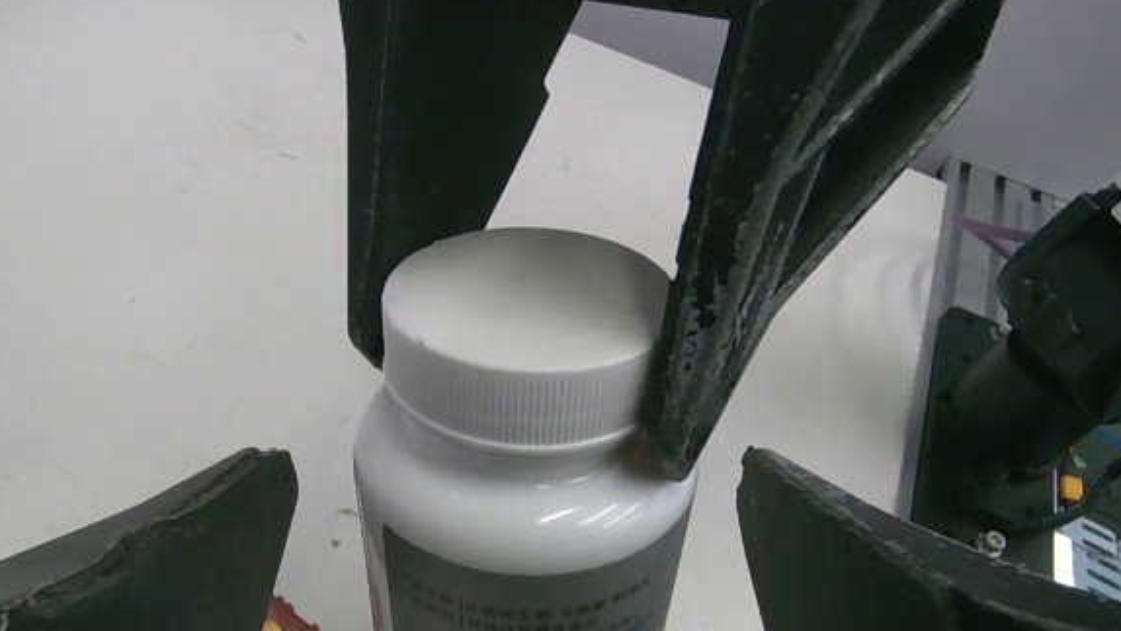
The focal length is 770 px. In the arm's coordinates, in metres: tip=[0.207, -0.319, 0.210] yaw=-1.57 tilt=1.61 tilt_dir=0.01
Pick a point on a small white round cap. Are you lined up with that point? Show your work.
Small white round cap: pixel (520, 331)
Where the gripper would land if lowered straight down: (511, 465)
Error right in the image ≈ -0.008 m
Error up in the image ≈ -0.022 m, after correcting for the viewing angle (in raw pixels, the point is above the landing spot)
Image right, in the arm's axes = (cos(yaw), sin(yaw)) = (cos(-1.57), sin(-1.57)) = (0.001, -1.000)
Image up, in the arm's axes = (-sin(yaw), cos(yaw)) = (1.000, 0.001)
Move = error right × image right + error up × image up = -0.008 × (0.001, -1.000) + (-0.022) × (1.000, 0.001) = (-0.022, 0.008) m
Goal = tip + move = (0.207, -0.319) + (-0.022, 0.008) = (0.185, -0.311) m
Distance to move = √((-0.022)² + 0.008²) = 0.023 m
Lined up (within 0.02 m)? 0.023 ≥ 0.02, so no
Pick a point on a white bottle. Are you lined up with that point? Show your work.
White bottle: pixel (524, 526)
Where the gripper would land if lowered straight down: (511, 465)
Error right in the image ≈ -0.004 m
Error up in the image ≈ -0.038 m
Image right, in the arm's axes = (cos(yaw), sin(yaw)) = (cos(-1.57), sin(-1.57)) = (0.001, -1.000)
Image up, in the arm's axes = (-sin(yaw), cos(yaw)) = (1.000, 0.001)
Move = error right × image right + error up × image up = -0.004 × (0.001, -1.000) + (-0.038) × (1.000, 0.001) = (-0.038, 0.004) m
Goal = tip + move = (0.207, -0.319) + (-0.038, 0.004) = (0.169, -0.315) m
Distance to move = √((-0.038)² + 0.004²) = 0.038 m
Lined up (within 0.02 m)? 0.038 ≥ 0.02, so no
